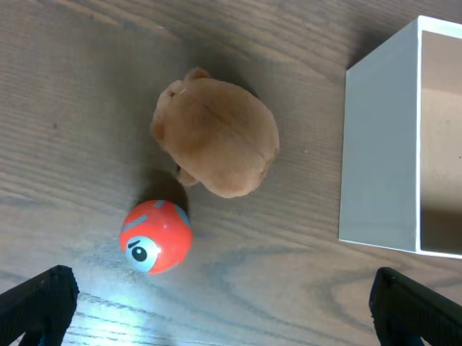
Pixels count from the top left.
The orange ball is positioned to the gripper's left.
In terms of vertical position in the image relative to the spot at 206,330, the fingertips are further up.
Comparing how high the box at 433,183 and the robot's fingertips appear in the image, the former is higher.
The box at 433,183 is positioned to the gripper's right.
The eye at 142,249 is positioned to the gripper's left.
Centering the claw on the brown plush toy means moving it 0.4 centimetres left and 0.2 centimetres up.
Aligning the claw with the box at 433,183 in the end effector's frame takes 23.9 centimetres right and 8.9 centimetres down.
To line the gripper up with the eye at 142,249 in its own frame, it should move 5.6 centimetres left and 8.0 centimetres down.
